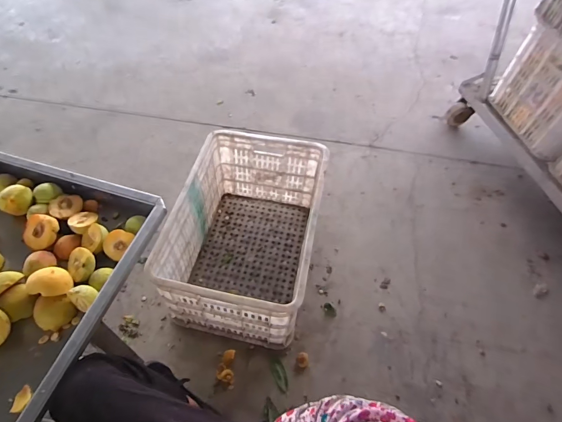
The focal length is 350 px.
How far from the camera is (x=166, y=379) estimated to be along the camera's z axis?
1.809 ft

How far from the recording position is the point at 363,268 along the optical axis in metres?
1.106

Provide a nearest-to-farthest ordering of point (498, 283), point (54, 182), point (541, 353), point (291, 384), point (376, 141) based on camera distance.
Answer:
point (54, 182)
point (291, 384)
point (541, 353)
point (498, 283)
point (376, 141)

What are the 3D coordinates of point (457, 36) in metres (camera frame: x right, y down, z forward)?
(0.900, -0.897, 1.999)

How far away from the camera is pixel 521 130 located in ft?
4.300

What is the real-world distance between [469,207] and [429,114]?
0.554 meters

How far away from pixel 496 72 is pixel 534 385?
1.060 meters

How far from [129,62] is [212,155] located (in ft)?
3.844

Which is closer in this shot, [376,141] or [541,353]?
[541,353]

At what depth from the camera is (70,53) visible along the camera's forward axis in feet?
6.182

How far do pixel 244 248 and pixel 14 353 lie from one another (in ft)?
2.254

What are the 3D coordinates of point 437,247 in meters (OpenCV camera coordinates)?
(0.488, 0.122, 1.159)

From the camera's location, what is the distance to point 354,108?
1651 mm

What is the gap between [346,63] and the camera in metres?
1.896

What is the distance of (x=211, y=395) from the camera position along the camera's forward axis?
2.787 ft

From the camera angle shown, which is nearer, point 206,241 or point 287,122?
point 206,241

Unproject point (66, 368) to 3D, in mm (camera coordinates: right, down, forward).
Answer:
(-302, 221, 443)

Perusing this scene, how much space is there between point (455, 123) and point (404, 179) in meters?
0.417

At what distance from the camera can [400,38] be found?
2053 mm

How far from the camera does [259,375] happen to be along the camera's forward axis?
87.0cm

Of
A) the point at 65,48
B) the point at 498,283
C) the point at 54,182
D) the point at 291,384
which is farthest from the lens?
the point at 65,48

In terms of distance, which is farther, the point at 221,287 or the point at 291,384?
the point at 221,287

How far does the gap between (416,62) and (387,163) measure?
2.571ft
